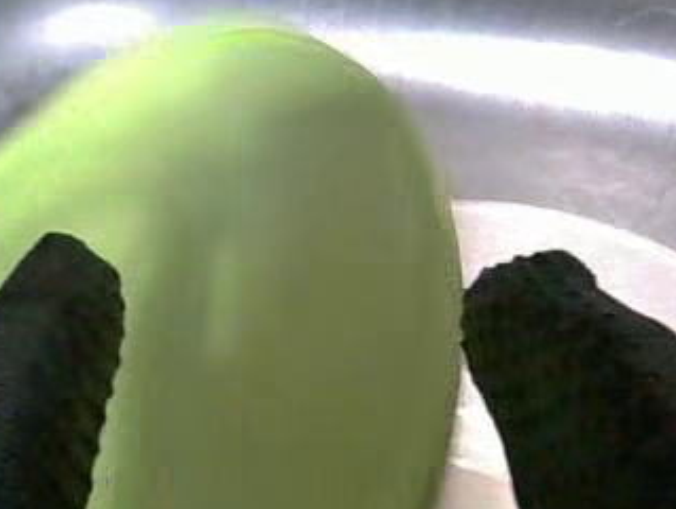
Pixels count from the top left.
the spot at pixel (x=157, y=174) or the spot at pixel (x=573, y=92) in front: the spot at pixel (x=157, y=174)
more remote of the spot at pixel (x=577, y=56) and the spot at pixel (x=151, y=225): the spot at pixel (x=577, y=56)
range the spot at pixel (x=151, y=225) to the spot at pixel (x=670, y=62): 18.5 centimeters
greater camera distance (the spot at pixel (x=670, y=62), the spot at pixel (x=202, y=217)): the spot at pixel (x=670, y=62)
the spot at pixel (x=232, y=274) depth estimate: 16.7 centimeters
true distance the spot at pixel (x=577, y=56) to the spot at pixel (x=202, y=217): 16.1 centimeters
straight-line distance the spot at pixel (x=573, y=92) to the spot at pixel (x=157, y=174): 15.9 centimeters
